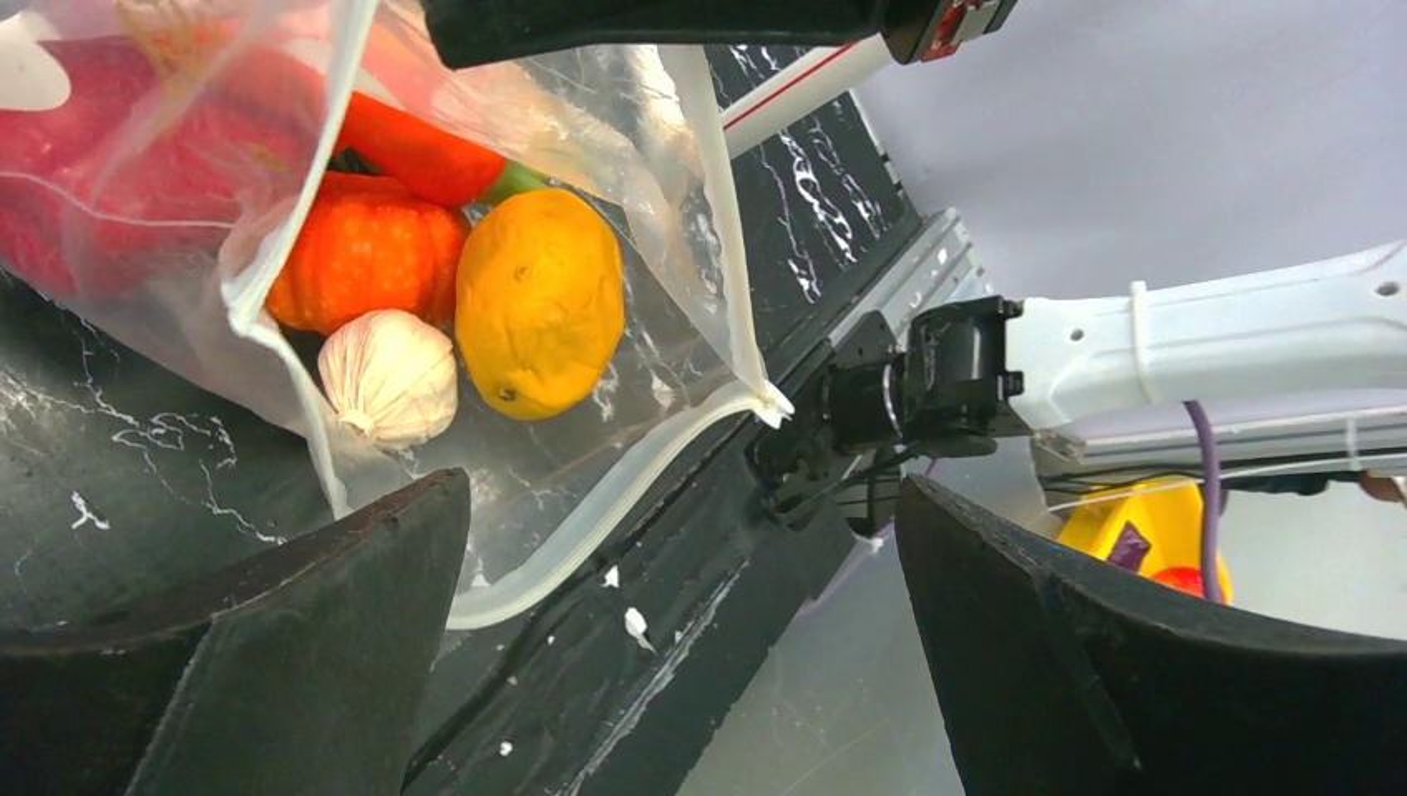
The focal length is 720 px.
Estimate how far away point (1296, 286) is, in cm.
32.5
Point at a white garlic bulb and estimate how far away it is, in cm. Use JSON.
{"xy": [389, 368], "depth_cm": 22.6}
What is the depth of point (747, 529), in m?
0.458
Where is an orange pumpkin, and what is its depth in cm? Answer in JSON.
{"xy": [374, 261], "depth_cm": 24.3}
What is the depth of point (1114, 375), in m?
0.366
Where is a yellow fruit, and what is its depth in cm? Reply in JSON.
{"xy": [540, 310], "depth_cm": 23.2}
